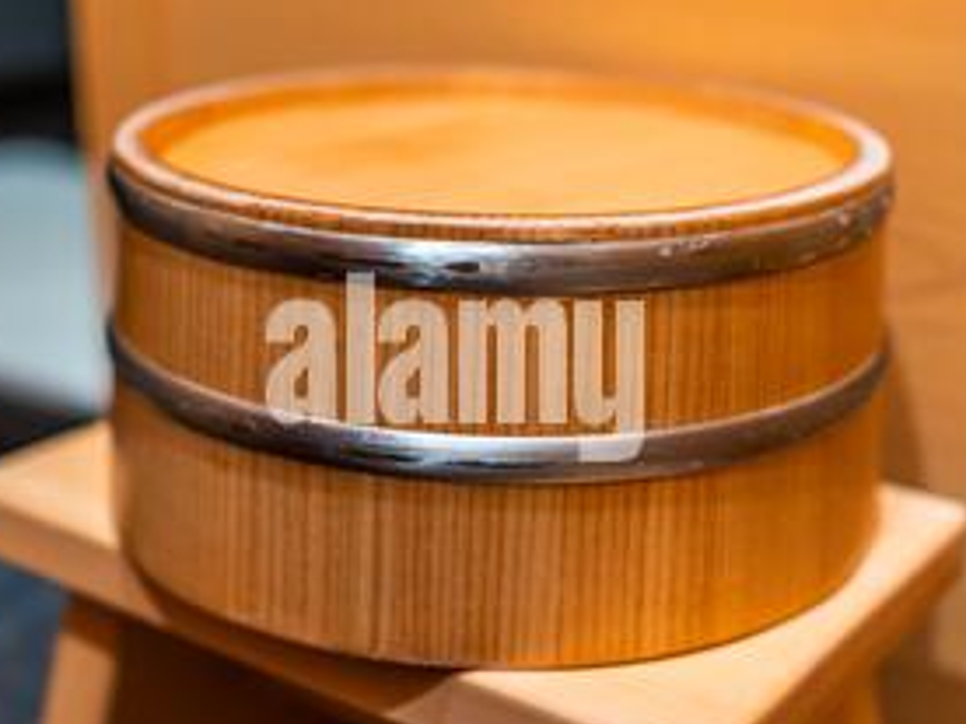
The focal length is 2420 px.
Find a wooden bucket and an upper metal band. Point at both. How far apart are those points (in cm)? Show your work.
Wooden bucket: pixel (460, 337), depth ≈ 65.3 cm
Upper metal band: pixel (502, 253), depth ≈ 64.5 cm
Gap in the image plane ≈ 2.5 cm
Depth gap = 65.3 - 64.5 = 0.8 cm
Distance = sqrt(gap in the image plane^2 + depth gap^2) = sqrt(2.5^2 + 0.8^2) = 2.6 cm
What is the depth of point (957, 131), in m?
0.792
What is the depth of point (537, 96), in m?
0.827
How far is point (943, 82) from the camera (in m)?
0.787
